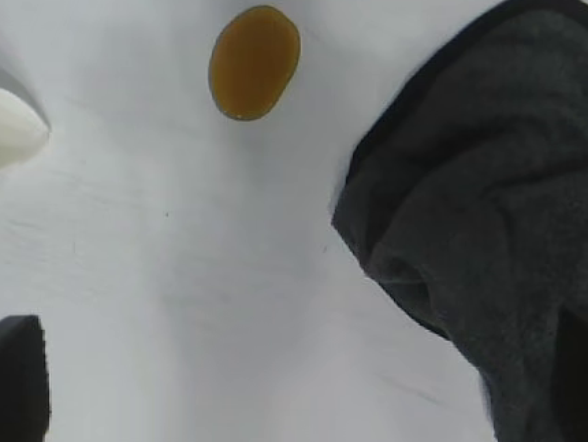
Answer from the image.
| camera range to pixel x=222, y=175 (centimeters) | 33.2 |
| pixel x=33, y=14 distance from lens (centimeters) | 36.8 |
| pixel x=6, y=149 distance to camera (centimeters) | 35.7 |
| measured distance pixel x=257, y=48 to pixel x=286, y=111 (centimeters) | 3.2 |
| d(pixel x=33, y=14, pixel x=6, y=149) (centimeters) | 7.5 |
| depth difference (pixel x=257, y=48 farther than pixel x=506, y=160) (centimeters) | 4.8 |
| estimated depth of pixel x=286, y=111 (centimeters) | 31.7 |
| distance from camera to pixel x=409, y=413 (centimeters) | 30.5 |
